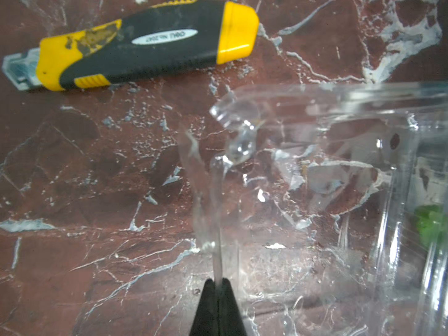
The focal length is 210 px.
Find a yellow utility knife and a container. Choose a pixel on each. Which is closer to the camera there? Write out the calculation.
Yellow utility knife: pixel (185, 34), depth ≈ 12.2 cm
Container: pixel (339, 161), depth ≈ 16.1 cm
Compare the depths: 12.2 < 16.1
Closer to the camera: yellow utility knife
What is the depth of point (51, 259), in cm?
14.5
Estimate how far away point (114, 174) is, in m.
0.144
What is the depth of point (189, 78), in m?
0.144
